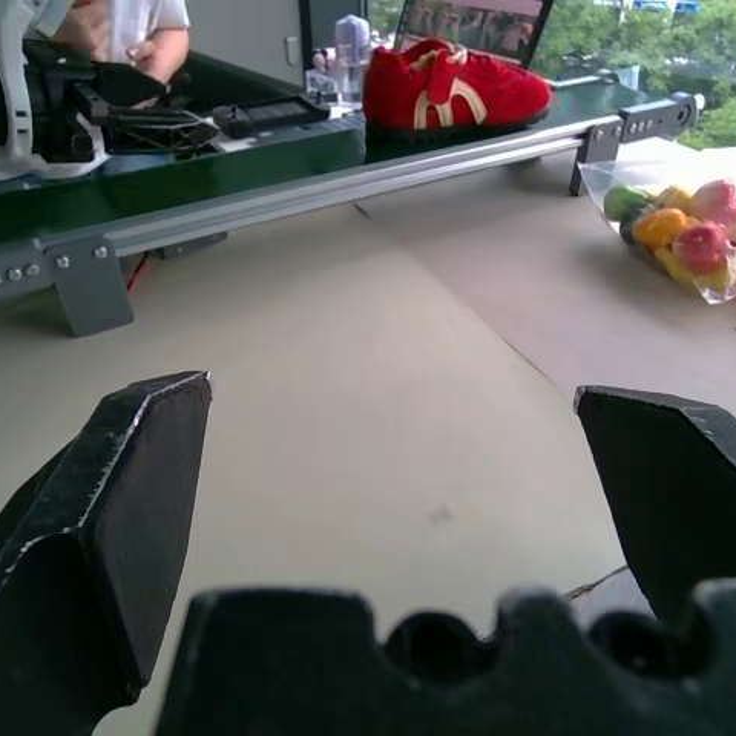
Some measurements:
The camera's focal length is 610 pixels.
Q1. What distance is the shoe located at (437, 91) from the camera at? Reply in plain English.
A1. The z-distance from the camera to the shoe located at (437, 91) is 49.7 centimeters.

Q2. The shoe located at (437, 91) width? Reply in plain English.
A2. The shoe located at (437, 91) is approximately 7.4 centimeters in width.

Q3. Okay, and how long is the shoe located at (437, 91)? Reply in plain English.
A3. The real-world length of the shoe located at (437, 91) comes to approximately 15.8 centimeters.

